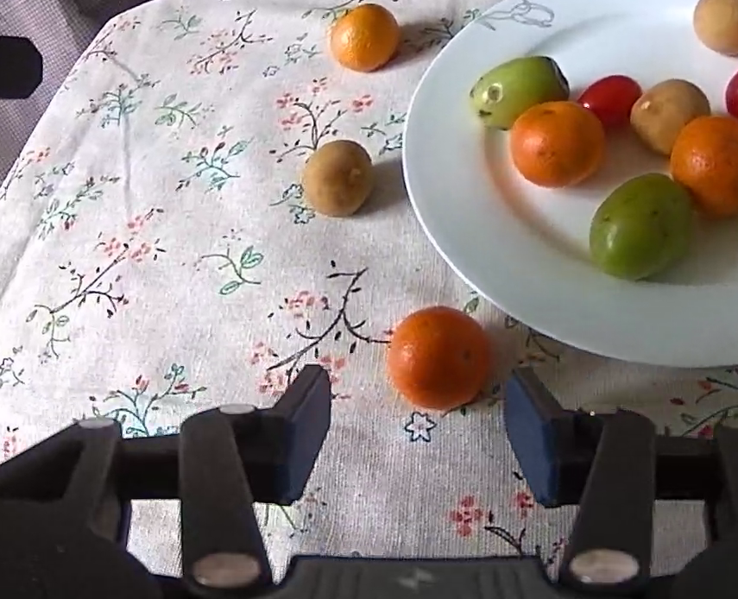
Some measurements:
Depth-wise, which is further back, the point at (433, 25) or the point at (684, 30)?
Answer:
the point at (433, 25)
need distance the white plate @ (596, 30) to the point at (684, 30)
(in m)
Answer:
approximately 0.040 m
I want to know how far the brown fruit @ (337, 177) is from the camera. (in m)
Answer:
approximately 0.231 m
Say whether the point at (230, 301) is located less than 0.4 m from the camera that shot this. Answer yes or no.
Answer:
yes
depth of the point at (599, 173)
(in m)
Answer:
approximately 0.213 m
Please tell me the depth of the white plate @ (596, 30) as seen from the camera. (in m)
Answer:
approximately 0.252 m
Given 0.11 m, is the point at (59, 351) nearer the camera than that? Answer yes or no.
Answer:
no
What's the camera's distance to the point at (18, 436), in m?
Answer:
approximately 0.236 m
